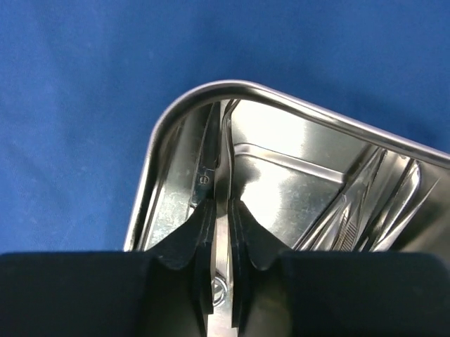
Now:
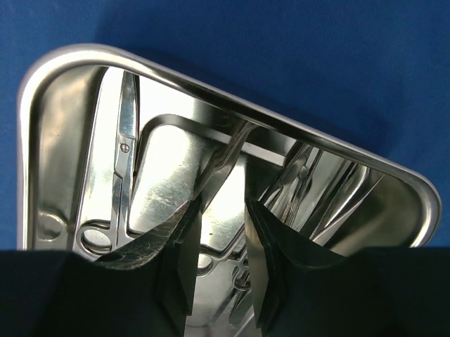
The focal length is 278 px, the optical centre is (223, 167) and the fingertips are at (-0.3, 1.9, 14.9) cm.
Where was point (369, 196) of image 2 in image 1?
[428, 202]
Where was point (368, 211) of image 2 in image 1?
[424, 216]
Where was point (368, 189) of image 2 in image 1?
[425, 196]
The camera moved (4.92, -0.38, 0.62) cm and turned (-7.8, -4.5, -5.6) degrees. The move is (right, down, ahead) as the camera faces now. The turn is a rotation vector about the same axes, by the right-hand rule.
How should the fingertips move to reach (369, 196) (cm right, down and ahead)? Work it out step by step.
Match in image 1: (428, 202)
Lens distortion: small
Corrected for the turn = (428, 202) rotated by (7.8, 4.5, 5.6) degrees = (458, 187)
Shift in x = 458 - 369 = 89 px
Pixels from centre = 458 - 223 = 235 px
Depth = (focal length * move right - pixels from centre * move ahead) / shift = (278 * 4.92 - 235 * 0.62) / 89 = (1367.76 - 145.7) / 89 = 1222.06 / 89 = 13.7 cm
Right of the camera = (x - centre x) * depth / focal length = (369 - 223) * 13.7 / 278 = 7.2 cm
Down from the camera = (y - centre y) * depth / focal length = (196 - 167) * 13.7 / 278 = 1.4 cm
Offset = (right, down, depth) - fingertips = (7.2, 1.4, 13.7) - (-0.3, 1.9, 14.9) = (7.5, -0.5, -1.2) cm
Between the fingers? no
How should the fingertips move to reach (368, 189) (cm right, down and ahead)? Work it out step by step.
Match in image 1: (425, 196)
Lens distortion: small
Corrected for the turn = (425, 196) rotated by (7.8, 4.5, 5.6) degrees = (456, 180)
Shift in x = 456 - 368 = 88 px
Pixels from centre = 456 - 223 = 233 px
Depth = (focal length * move right - pixels from centre * move ahead) / shift = (278 * 4.92 - 233 * 0.62) / 88 = (1367.76 - 144.46) / 88 = 1223.3 / 88 = 13.9 cm
Right of the camera = (x - centre x) * depth / focal length = (368 - 223) * 13.9 / 278 = 7.2 cm
Down from the camera = (y - centre y) * depth / focal length = (189 - 167) * 13.9 / 278 = 1.1 cm
Offset = (right, down, depth) - fingertips = (7.2, 1.1, 13.9) - (-0.3, 1.9, 14.9) = (7.5, -0.8, -1.0) cm
Between the fingers? no
